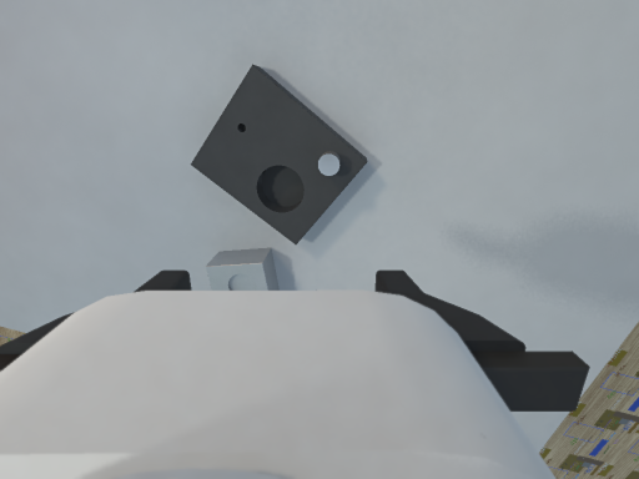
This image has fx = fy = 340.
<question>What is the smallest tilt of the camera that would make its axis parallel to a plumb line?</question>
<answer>~23°</answer>
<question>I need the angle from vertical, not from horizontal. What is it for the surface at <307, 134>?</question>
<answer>~90°</answer>
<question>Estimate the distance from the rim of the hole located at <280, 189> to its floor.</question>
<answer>~1.7 centimetres</answer>
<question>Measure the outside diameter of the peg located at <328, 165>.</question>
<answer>~1.7 centimetres</answer>
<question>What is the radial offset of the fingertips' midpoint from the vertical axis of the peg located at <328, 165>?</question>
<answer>~1.1 centimetres</answer>
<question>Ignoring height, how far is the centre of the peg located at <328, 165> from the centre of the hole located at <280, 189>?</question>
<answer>~4.8 centimetres</answer>
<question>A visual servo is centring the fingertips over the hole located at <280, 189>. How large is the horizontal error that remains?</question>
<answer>~4.1 centimetres</answer>
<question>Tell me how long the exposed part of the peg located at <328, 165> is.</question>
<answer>~1.4 centimetres</answer>
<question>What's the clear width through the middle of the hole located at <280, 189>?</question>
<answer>~4.0 centimetres</answer>
